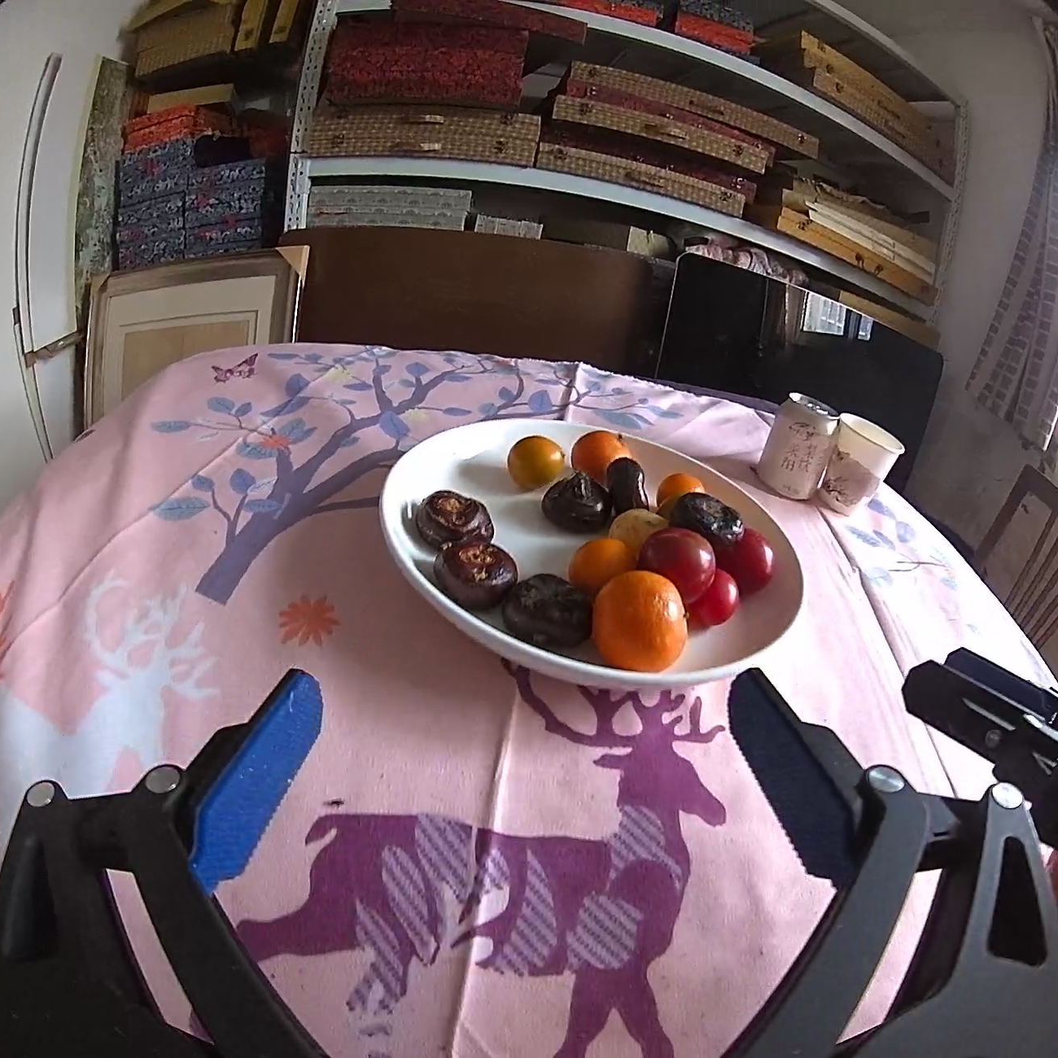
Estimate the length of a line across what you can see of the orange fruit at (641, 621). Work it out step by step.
True size ≈ 4.0 cm
Edges: (592, 621), (686, 621)
Size in pixels = 686 − 592 = 94 px
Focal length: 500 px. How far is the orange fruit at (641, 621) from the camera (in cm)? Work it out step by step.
Depth = focal length × true size ÷ size in pixels = 500 × 4.0 ÷ 94 = 21.3 cm
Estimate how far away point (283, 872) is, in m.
0.132
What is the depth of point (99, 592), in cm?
20.0
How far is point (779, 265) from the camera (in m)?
1.157
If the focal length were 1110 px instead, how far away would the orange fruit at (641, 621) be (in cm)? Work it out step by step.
Depth = focal length × true size ÷ size in pixels = 1110 × 4.0 ÷ 94 = 47.2 cm
